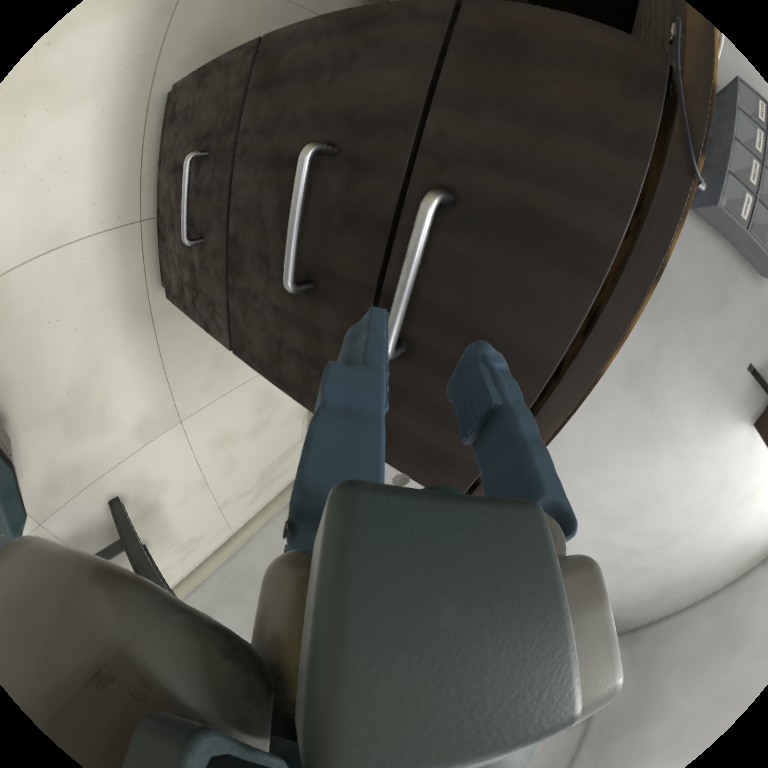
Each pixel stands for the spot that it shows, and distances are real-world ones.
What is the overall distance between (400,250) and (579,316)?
0.131 metres

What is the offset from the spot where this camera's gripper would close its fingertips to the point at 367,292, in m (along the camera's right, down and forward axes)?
(-0.012, -0.051, 0.081)

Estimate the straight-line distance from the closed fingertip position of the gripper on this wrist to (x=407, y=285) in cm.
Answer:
5.0

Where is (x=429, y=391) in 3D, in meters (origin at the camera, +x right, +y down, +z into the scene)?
(0.038, 0.006, 0.243)

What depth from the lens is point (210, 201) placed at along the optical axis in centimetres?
28.1

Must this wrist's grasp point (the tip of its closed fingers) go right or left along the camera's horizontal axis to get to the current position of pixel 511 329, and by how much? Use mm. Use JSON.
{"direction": "right", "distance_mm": 87}

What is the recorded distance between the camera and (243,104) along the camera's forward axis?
0.191 m

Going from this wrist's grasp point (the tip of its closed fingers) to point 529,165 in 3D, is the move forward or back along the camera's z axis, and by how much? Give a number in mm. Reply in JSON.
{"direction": "back", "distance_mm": 24}

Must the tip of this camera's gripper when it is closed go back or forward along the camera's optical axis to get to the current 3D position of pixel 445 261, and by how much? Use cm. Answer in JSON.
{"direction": "forward", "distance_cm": 3.6}

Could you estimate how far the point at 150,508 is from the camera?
0.743m

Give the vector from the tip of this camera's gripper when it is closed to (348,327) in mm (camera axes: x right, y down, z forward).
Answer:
(-30, -27, 109)

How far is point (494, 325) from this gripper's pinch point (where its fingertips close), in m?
0.088

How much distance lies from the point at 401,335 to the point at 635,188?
201 mm

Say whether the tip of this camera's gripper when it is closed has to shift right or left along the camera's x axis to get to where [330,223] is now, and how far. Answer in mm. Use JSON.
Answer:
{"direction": "left", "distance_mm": 43}

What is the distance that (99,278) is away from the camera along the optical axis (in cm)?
36.7

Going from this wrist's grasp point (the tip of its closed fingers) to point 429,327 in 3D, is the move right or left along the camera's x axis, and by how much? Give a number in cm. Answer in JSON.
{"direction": "right", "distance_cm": 3.5}

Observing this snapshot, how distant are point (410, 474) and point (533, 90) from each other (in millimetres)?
350

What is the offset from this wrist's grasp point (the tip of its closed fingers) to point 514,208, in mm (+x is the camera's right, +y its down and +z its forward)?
(81, -83, -5)

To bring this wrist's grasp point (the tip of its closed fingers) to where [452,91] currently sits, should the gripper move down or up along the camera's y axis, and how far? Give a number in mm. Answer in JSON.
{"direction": "up", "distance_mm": 166}

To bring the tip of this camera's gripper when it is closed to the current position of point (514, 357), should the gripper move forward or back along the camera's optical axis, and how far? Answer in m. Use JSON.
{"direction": "forward", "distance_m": 0.041}
